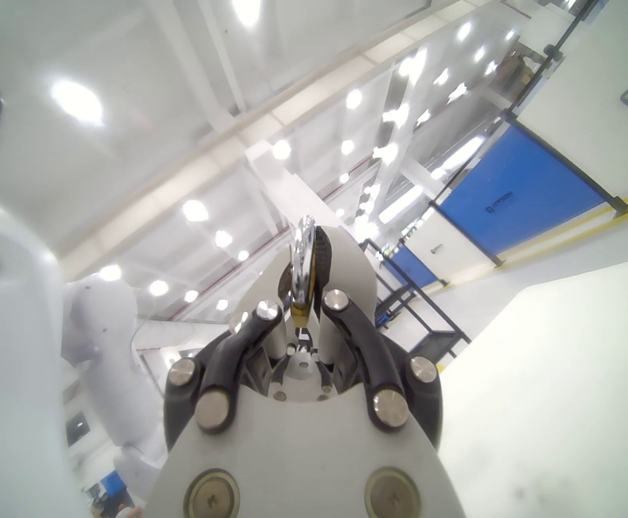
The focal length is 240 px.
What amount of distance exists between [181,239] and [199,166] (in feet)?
4.561

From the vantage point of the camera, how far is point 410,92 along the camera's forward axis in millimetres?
3980

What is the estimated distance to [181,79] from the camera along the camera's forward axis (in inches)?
89.12

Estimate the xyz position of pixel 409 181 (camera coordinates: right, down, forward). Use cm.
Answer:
(239.8, -162.7, 559.4)

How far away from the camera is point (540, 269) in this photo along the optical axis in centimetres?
193.0

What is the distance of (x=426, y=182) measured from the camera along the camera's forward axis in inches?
202.26

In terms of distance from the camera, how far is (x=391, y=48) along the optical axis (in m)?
3.170

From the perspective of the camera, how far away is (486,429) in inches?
12.06

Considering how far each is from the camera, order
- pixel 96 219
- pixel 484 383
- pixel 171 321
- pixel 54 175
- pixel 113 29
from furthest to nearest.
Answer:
pixel 171 321
pixel 96 219
pixel 54 175
pixel 113 29
pixel 484 383

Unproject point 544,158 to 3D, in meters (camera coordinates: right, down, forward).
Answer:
(1.843, -0.712, 1.712)

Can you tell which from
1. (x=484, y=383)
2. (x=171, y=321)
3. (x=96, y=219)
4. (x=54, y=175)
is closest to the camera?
(x=484, y=383)

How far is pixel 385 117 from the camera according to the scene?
458.5cm

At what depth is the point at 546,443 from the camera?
0.734 feet

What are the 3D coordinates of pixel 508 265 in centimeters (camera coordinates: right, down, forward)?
(225.0, 18.9, 257.1)

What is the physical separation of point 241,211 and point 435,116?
449.3cm

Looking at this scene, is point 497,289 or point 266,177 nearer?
point 497,289

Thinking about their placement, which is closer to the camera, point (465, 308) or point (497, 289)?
point (497, 289)

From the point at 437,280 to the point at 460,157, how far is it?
329.5 centimetres

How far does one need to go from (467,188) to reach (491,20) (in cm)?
388.1

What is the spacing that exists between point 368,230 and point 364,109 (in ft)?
8.874

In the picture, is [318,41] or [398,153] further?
[398,153]

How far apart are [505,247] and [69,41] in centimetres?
442.9

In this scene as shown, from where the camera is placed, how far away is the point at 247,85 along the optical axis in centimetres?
271.3
